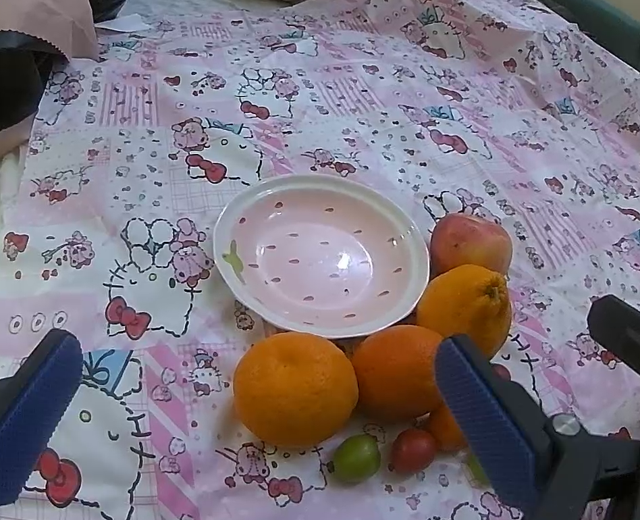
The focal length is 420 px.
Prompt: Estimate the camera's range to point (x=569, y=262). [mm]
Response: About 425 mm from the camera.

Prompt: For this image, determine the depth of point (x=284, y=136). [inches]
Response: The depth is 20.2 in.

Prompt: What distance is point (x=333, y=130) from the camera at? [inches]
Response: Maybe 21.5 in.

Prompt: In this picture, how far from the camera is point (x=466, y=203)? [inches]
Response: About 18.7 in.

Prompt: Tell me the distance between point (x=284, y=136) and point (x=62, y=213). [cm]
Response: I'd say 28.8 cm.

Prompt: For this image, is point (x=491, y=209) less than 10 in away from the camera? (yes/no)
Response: No.

